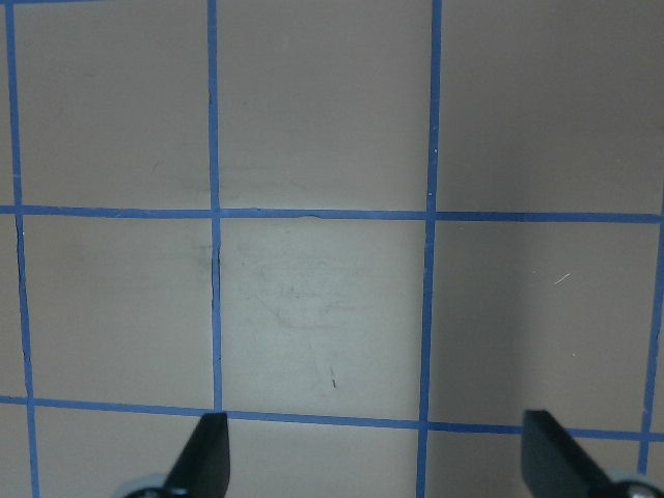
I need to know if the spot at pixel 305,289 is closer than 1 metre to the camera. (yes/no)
Yes
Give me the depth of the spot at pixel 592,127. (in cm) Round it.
50 centimetres
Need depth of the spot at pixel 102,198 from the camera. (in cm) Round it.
56 centimetres
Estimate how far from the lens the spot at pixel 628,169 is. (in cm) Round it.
50 centimetres
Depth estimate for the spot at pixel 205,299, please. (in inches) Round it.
22 inches
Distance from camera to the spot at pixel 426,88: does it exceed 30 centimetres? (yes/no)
Yes
